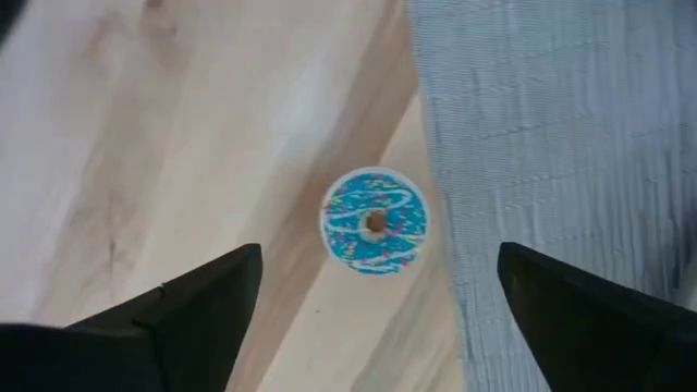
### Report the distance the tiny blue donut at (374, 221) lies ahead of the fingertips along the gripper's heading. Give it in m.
0.05

